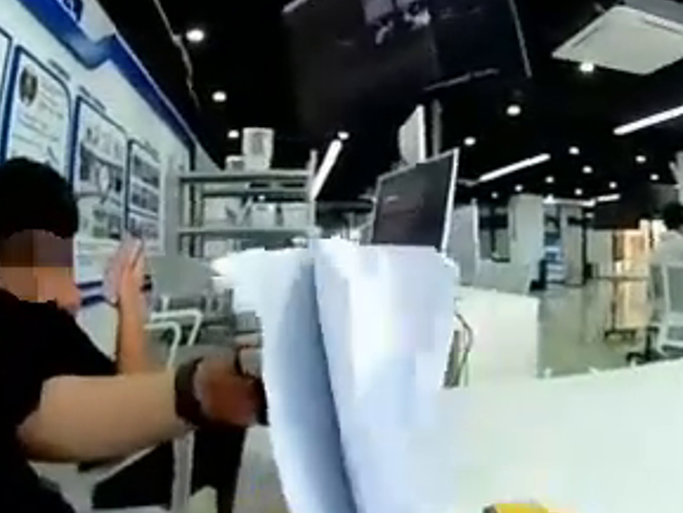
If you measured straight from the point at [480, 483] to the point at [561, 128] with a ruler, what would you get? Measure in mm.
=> 5535 mm
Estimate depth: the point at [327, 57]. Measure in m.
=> 1.063 m
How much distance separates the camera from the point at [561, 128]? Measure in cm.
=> 512.5 cm
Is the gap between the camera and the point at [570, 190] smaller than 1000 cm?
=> Yes
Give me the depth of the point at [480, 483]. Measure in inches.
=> 15.4 in
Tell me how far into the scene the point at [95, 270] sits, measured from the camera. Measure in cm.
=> 282.4 cm
